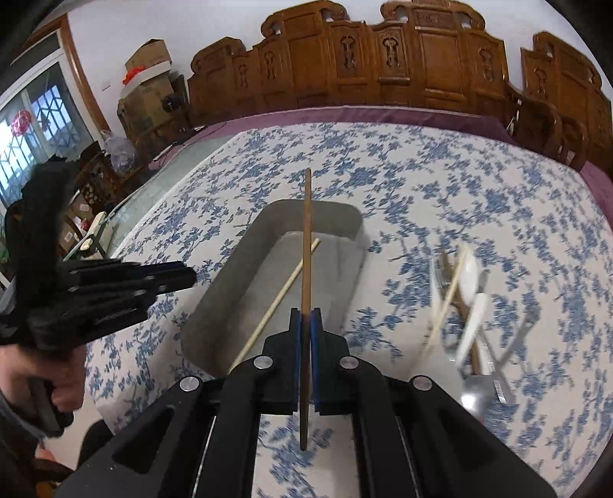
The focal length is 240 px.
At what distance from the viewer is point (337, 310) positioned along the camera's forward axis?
231 millimetres

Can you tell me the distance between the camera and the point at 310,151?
18.67 inches

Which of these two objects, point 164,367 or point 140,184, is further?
point 140,184

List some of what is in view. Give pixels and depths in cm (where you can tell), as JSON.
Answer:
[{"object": "metal tray", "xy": [215, 307], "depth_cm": 22.6}, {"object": "dark brown chopstick", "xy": [307, 245]}]

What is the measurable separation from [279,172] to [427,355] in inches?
15.58

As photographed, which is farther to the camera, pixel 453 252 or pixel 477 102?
pixel 477 102

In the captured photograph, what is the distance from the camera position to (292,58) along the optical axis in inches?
38.19

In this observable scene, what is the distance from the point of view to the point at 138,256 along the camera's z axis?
15.32 inches

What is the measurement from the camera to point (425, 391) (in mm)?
60

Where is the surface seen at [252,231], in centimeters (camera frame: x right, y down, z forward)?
(-6.0, -3.1, 26.5)

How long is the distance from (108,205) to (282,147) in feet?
4.171

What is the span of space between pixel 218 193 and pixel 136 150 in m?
1.537

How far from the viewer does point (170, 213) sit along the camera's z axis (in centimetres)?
45.0

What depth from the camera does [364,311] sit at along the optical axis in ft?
0.735

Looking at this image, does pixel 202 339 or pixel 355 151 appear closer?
pixel 202 339

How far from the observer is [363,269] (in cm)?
25.6

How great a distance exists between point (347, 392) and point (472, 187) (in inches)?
14.94

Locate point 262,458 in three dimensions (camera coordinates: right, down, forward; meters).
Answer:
(-0.038, 0.176, 0.150)
